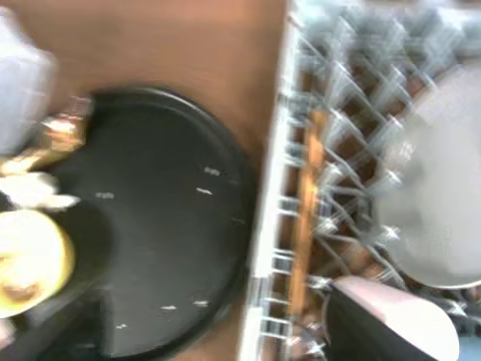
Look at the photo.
Moving forward 400 mm along where it's aimed, does the hand stay short of the chopsticks at (303,215)? Yes or no? -> No
In which direction and by how much should the end effector translate sideways to align with the yellow bowl at (17,263)? [mm] Positive means left. -> +245
Work out how far left or right the round black tray at (173,212) is from the claw. [mm] Use signs: + is left. -> +48
how far left or right do the fingers have to go to be in line with the chopsticks at (303,215)
[mm] Positive means left. -> -105
left/right distance from the fingertips to the grey-green plate at (463,181)
[mm] Count left as positive. -> -224
In the approach direction, what's the distance between the fingertips and the grey-green plate at (463,181)? [mm] -> 189
Tell me how much farther the gripper must advance to line up with the yellow bowl at (17,263). [mm] -> 254
Determine the axial distance between the fingertips and the round black tray at (173,212). [mm] -> 289
